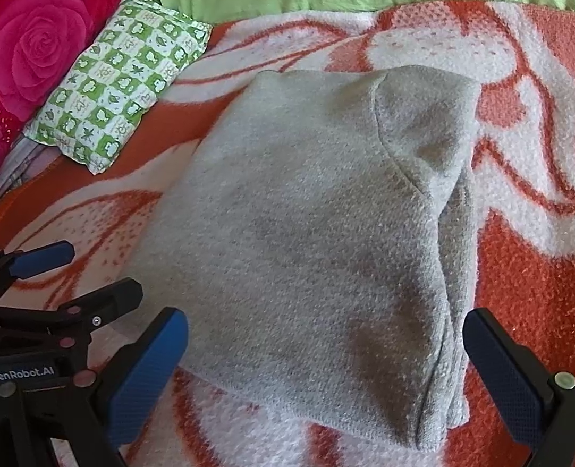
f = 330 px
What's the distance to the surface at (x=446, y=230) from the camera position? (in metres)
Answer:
approx. 0.161 m
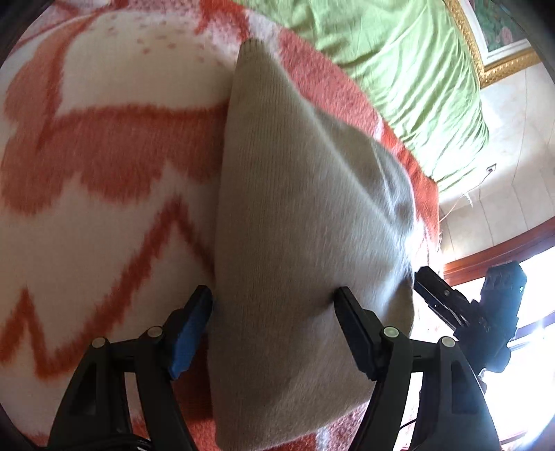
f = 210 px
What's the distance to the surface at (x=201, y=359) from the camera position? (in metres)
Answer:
approx. 0.111 m
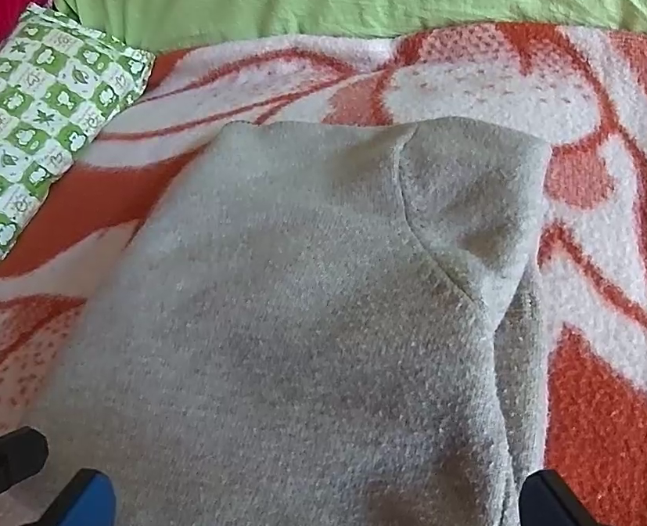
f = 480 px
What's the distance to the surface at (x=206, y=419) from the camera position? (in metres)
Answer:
approx. 0.163 m
